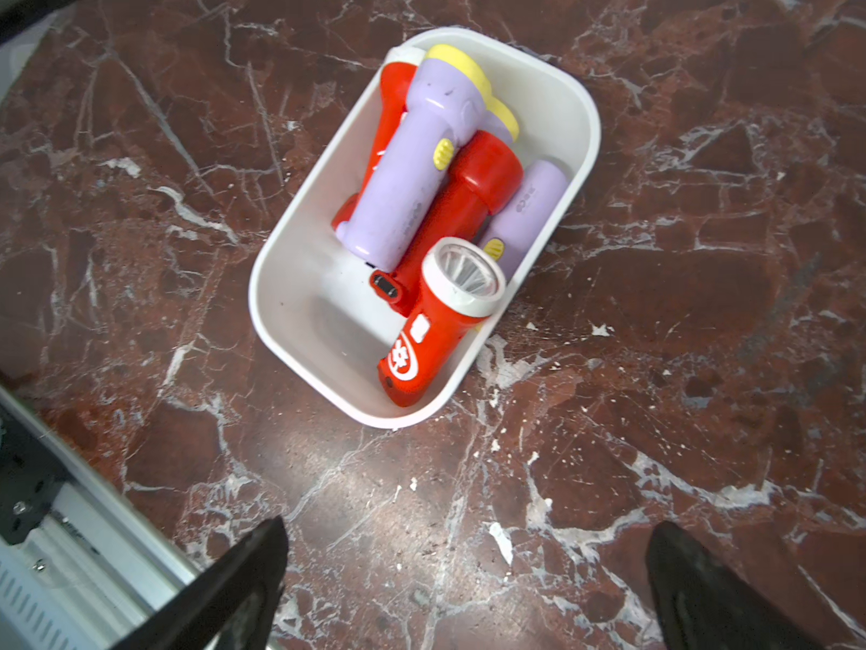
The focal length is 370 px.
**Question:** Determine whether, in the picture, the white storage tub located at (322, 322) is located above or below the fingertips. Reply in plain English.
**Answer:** In the picture, the white storage tub located at (322, 322) is above the fingertips.

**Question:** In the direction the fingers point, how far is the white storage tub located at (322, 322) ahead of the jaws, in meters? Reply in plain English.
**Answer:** Along where the gripper points, the separation between its tips and the white storage tub located at (322, 322) is 0.211 m.

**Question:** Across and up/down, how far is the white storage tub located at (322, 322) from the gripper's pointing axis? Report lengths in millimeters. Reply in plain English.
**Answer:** To line the gripper up with the white storage tub located at (322, 322) in its own frame, it should move 120 mm to the left and 45 mm down.

